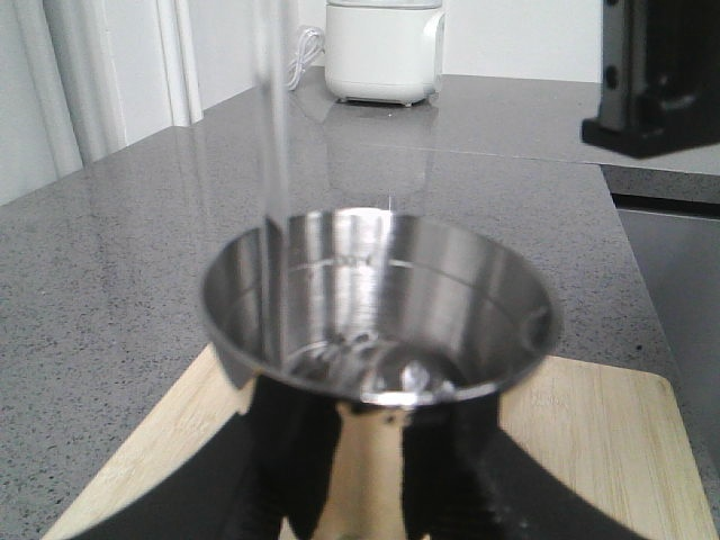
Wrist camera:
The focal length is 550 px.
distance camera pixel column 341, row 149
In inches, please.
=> 30.9 inches.
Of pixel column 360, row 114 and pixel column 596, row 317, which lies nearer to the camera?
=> Pixel column 596, row 317.
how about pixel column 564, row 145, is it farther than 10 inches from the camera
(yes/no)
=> Yes.
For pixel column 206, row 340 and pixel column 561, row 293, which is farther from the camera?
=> Pixel column 561, row 293.
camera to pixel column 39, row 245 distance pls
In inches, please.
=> 20.1 inches.
